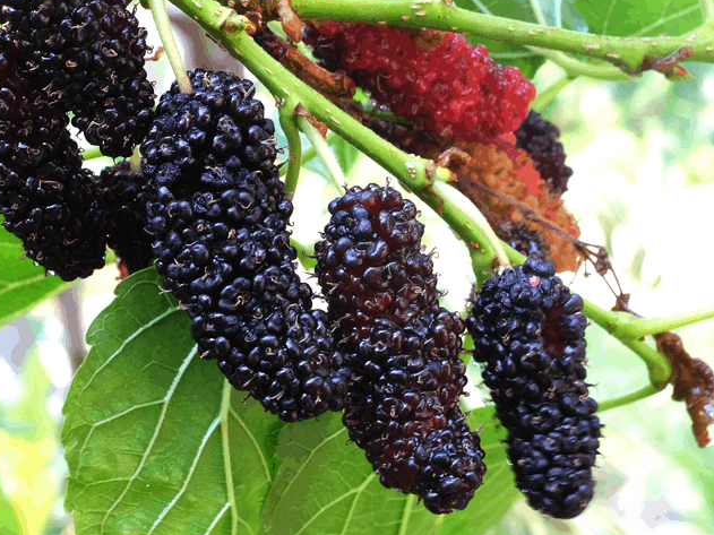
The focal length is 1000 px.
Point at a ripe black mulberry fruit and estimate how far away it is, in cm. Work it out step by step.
Pixel: (238, 247)
Edges: (174, 86), (297, 417)
Apparent span = sqrt((297 - 174)**2 + (417 - 86)**2) = 353 px
True span ~ 2.7 cm
Distance from the camera = focal length * true span / apparent span = 1000 * 2.7 / 353 = 7.6 cm
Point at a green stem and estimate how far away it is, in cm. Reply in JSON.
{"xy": [690, 316], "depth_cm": 9.5}
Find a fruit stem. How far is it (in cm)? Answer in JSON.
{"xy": [165, 34], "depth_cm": 7.5}
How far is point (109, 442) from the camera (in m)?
0.088
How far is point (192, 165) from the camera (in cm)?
7.5
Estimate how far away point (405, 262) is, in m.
0.079
